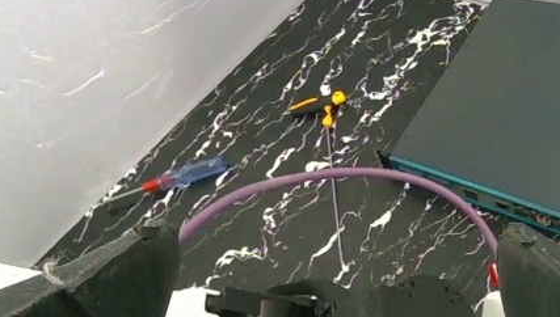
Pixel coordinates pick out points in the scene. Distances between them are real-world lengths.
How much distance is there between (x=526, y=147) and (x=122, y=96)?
21.13 inches

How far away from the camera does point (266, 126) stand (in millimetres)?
809

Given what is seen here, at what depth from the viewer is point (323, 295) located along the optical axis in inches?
14.61

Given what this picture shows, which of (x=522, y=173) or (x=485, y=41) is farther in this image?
(x=485, y=41)

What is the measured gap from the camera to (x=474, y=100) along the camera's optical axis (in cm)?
63.7

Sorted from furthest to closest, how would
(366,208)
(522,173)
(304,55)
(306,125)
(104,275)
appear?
(304,55), (306,125), (366,208), (522,173), (104,275)

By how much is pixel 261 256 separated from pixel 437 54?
1.187 feet

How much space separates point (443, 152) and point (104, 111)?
1.518 ft

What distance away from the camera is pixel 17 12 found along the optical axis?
694mm

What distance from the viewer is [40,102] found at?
749 mm

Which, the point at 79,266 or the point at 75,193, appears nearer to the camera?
the point at 79,266

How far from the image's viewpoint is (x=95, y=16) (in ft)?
2.467

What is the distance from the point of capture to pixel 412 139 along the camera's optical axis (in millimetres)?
638

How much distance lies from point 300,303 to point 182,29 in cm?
57.5

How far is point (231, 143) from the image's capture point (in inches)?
32.10

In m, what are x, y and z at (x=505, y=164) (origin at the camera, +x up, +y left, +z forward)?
(-0.006, -0.237, 0.571)

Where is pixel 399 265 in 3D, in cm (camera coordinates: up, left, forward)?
(-11.5, -12.9, 59.9)

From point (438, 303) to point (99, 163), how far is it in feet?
2.071

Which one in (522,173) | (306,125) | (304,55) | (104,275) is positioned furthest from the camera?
(304,55)

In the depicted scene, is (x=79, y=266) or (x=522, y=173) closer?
(x=79, y=266)

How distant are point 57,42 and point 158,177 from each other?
0.688 feet

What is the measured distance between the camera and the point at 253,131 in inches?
31.99

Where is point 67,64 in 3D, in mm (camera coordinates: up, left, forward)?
(117, 260, 754)
